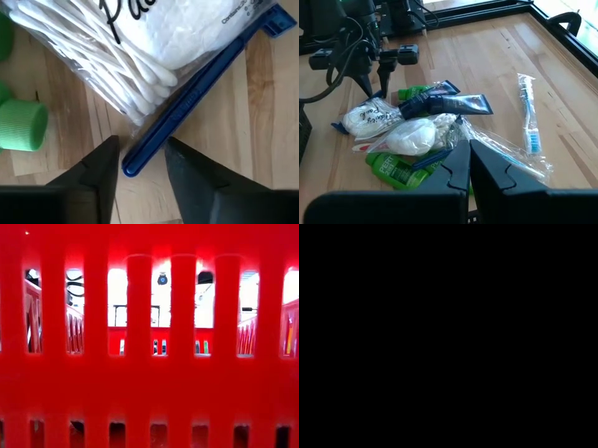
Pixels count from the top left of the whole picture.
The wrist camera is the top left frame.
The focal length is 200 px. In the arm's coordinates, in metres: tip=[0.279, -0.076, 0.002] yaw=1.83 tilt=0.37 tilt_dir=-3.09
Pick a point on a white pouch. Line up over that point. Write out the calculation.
White pouch: pixel (197, 25)
Going straight down, the gripper lands at: (142, 148)
Error right in the picture ~ 0.015 m
Error up in the picture ~ 0.051 m
Picture right, in the arm's axes = (cos(yaw), sin(yaw)) = (cos(1.83), sin(1.83)) = (-0.256, 0.967)
Picture up, in the arm's axes = (-sin(yaw), cos(yaw)) = (-0.967, -0.256)
Move = error right * picture right + error up * picture up = 0.015 * (-0.256, 0.967) + 0.051 * (-0.967, -0.256) = (-0.053, 0.001) m
Target = tip + move = (0.279, -0.076) + (-0.053, 0.001) = (0.226, -0.075) m
Length of the move = sqrt((-0.053)**2 + 0.001**2) = 0.053 m
Already lined up (within 0.02 m)? 0.053 >= 0.02, so no
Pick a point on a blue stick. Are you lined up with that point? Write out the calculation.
Blue stick: pixel (203, 81)
Going straight down, the gripper lands at: (142, 148)
Error right in the picture ~ 0.025 m
Error up in the picture ~ 0.034 m
Picture right, in the arm's axes = (cos(yaw), sin(yaw)) = (cos(1.83), sin(1.83)) = (-0.256, 0.967)
Picture up, in the arm's axes = (-sin(yaw), cos(yaw)) = (-0.967, -0.256)
Move = error right * picture right + error up * picture up = 0.025 * (-0.256, 0.967) + 0.034 * (-0.967, -0.256) = (-0.039, 0.015) m
Target = tip + move = (0.279, -0.076) + (-0.039, 0.015) = (0.240, -0.061) m
Length of the move = sqrt((-0.039)**2 + 0.015**2) = 0.042 m
Lined up (within 0.02 m)? 0.042 >= 0.02, so no
